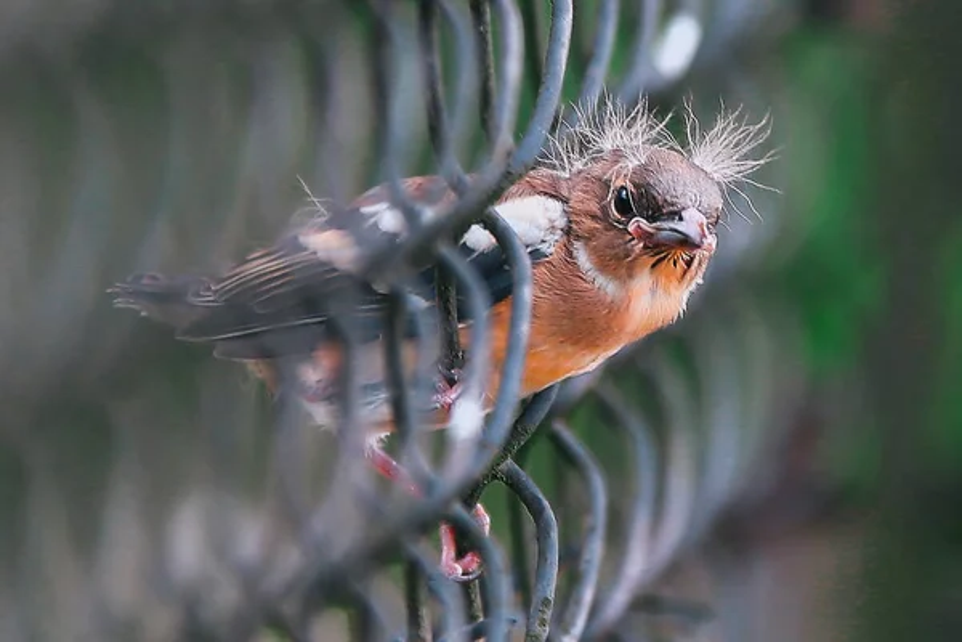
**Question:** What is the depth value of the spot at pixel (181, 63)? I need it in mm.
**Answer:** 340 millimeters

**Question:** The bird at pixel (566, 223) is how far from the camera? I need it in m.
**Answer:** 0.368 meters

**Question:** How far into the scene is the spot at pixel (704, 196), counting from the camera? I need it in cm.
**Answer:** 33.7 centimeters

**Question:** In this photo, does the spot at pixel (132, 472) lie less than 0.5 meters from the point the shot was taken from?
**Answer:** yes

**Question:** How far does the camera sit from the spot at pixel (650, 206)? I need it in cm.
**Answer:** 34.7 centimeters

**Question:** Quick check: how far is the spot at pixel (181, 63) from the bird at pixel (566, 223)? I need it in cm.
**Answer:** 6.9 centimeters

